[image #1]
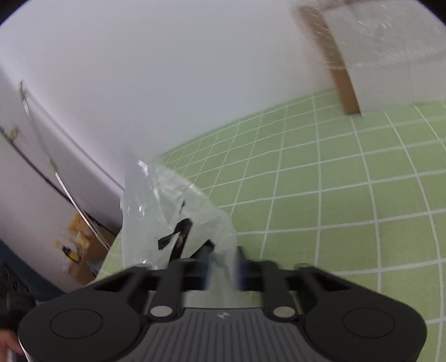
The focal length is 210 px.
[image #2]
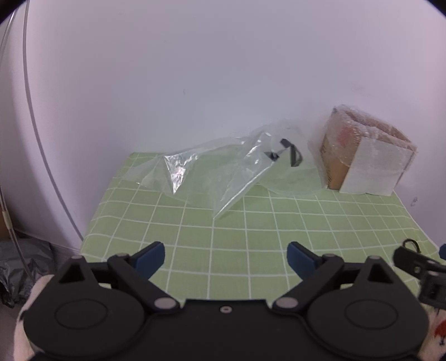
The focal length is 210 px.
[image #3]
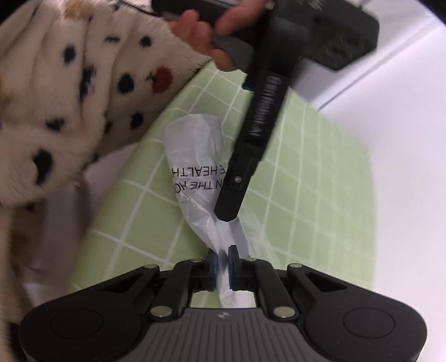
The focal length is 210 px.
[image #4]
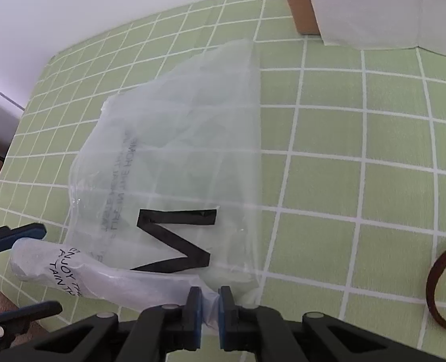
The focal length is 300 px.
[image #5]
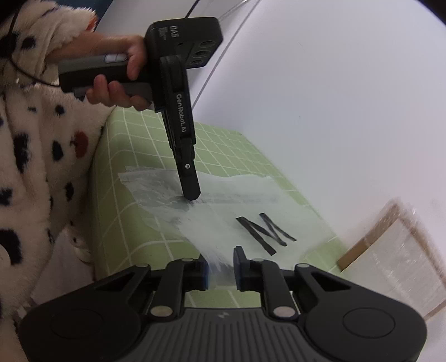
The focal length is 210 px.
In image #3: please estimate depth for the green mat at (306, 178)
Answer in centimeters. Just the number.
25.9

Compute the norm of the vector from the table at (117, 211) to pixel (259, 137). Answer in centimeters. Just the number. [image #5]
47.8

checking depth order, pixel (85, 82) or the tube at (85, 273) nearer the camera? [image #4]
tube at (85, 273)

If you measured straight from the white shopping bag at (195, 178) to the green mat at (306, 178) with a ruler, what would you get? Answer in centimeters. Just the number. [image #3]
17.4

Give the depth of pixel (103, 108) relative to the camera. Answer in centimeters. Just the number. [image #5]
28.3

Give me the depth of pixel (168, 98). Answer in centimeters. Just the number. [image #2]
38.8

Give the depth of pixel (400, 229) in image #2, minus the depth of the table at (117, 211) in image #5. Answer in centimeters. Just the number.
7.1

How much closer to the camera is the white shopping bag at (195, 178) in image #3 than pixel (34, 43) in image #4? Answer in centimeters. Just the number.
25.4

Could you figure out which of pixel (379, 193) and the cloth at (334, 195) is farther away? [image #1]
cloth at (334, 195)

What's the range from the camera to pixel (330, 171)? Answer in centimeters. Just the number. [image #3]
29.3

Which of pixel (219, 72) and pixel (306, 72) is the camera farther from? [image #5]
pixel (219, 72)

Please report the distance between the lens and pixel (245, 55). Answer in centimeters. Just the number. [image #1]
28.0

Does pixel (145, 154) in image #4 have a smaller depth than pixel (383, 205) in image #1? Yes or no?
no

